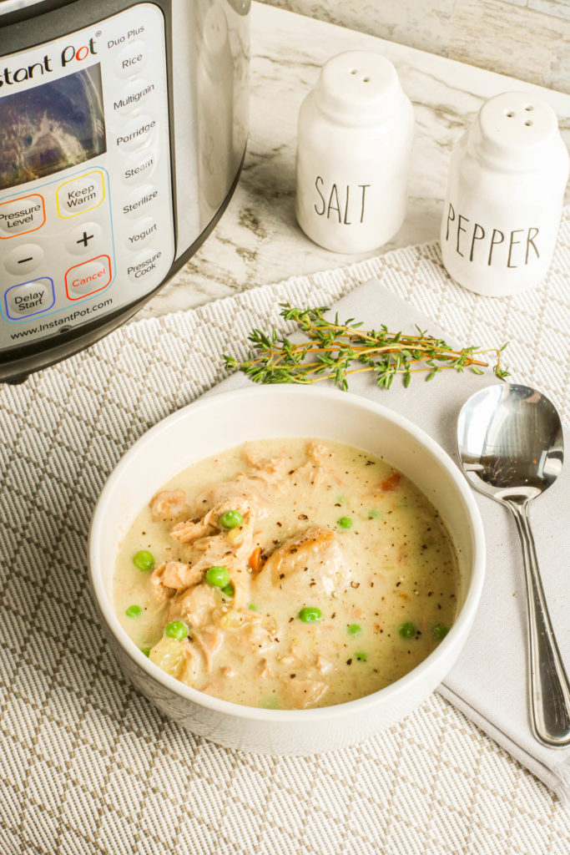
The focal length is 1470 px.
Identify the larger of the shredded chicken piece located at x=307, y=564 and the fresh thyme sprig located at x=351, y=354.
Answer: The fresh thyme sprig
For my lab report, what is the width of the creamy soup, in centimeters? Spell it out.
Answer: Thirteen centimetres
